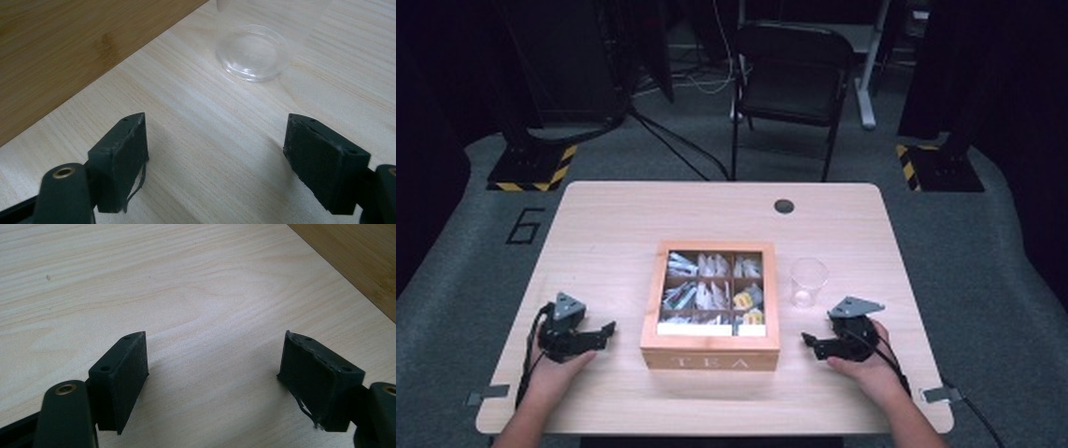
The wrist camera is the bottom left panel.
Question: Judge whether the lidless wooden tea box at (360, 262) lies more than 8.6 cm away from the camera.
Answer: Yes.

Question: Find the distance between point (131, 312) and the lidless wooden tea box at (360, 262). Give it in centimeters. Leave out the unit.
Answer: 14.4

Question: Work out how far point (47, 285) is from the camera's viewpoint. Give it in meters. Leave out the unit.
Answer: 0.134

